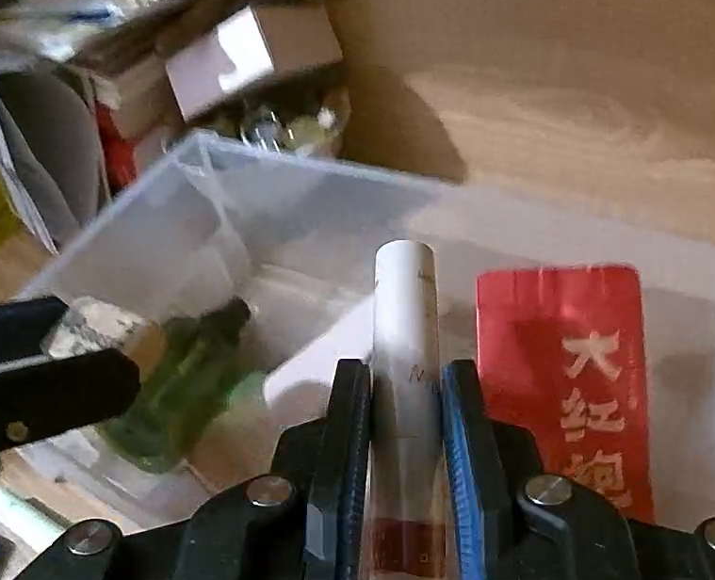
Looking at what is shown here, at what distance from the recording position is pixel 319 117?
300 mm

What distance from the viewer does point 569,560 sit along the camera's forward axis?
0.07m

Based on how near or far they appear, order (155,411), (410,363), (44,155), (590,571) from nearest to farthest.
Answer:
(590,571) < (410,363) < (155,411) < (44,155)

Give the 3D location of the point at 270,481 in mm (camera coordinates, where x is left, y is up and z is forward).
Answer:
(13, -29, 85)

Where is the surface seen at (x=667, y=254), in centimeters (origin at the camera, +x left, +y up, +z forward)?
(-11.3, 1.1, 19.2)

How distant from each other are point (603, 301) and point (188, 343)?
0.514ft

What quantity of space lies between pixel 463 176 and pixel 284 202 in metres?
0.13

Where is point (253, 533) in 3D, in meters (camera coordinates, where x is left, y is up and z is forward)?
(0.014, -0.033, 0.074)

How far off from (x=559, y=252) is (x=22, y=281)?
31.3 cm

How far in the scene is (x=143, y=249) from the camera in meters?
0.25

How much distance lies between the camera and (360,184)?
0.770 ft

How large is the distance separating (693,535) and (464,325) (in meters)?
0.20

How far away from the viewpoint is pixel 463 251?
23.6cm

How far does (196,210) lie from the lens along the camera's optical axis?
0.908 ft

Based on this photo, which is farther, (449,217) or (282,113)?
(282,113)

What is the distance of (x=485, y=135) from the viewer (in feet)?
1.04

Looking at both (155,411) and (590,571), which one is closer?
(590,571)

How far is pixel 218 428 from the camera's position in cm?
21.7

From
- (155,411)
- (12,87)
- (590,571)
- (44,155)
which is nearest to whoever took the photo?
(590,571)

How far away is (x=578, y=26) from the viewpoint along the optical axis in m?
0.25

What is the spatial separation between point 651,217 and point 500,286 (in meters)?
0.17

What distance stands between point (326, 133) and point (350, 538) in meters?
0.25

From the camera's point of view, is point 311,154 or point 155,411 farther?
point 311,154
